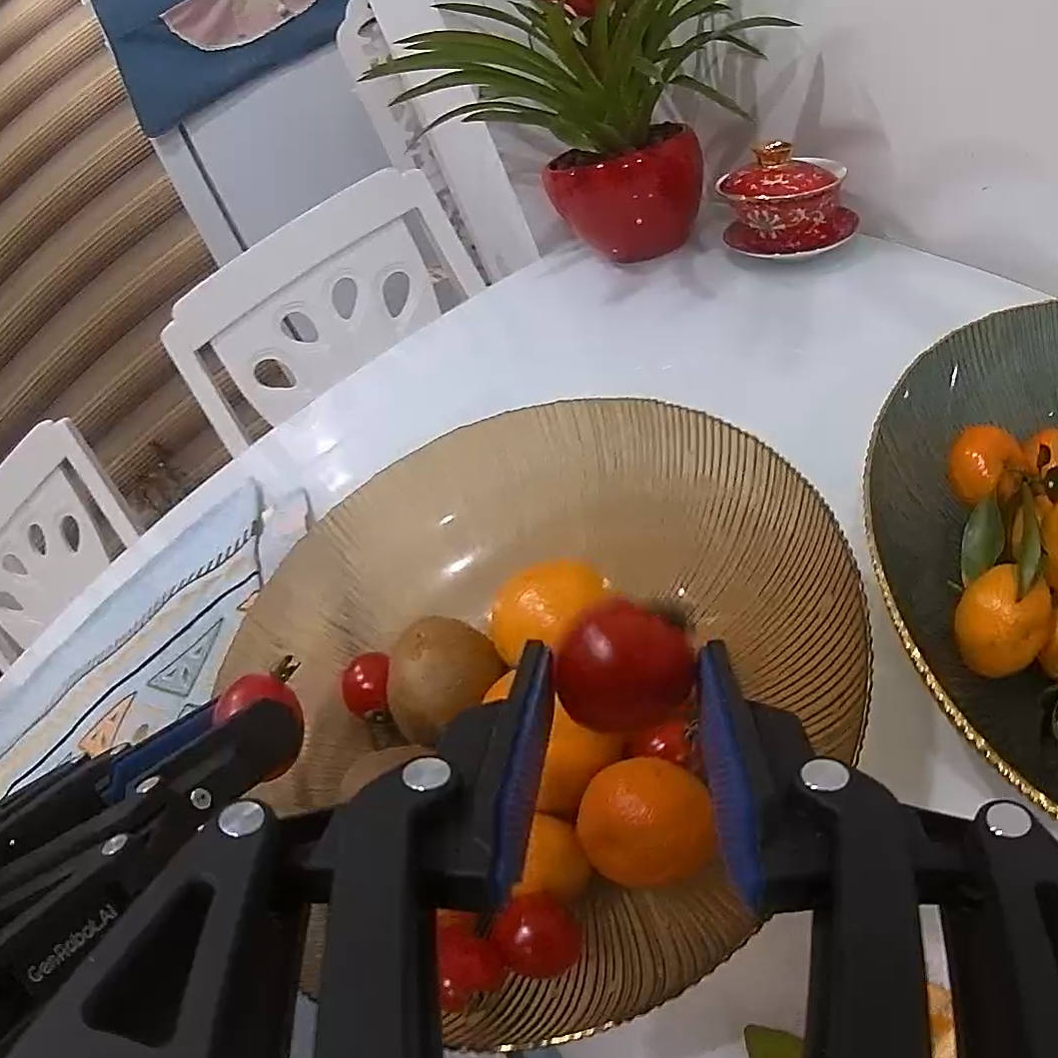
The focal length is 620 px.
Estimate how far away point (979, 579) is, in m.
0.184
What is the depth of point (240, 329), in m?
0.594
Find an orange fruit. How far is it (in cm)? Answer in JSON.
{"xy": [643, 827], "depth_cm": 16.4}
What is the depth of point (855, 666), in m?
0.165
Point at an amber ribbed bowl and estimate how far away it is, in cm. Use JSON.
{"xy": [676, 503], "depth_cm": 26.8}
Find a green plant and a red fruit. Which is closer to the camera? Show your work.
Green plant: at (598, 43), depth ≈ 40.3 cm
Red fruit: at (626, 665), depth ≈ 11.2 cm
Comparison: 11.2 < 40.3
Answer: red fruit
